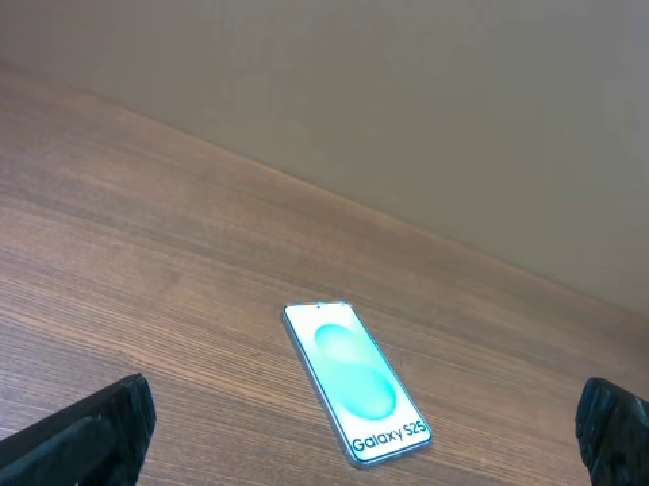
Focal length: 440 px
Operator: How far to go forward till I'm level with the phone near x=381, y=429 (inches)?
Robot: 5.9
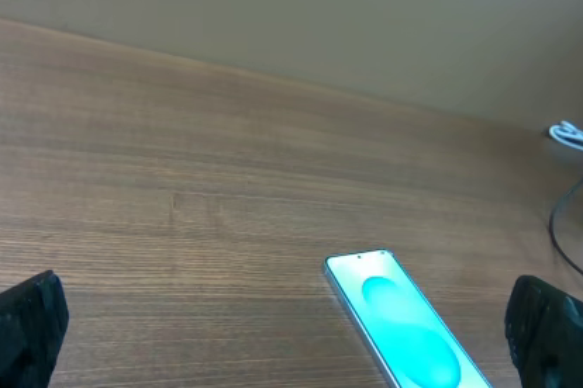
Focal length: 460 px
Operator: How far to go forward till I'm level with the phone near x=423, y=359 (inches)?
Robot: 5.5
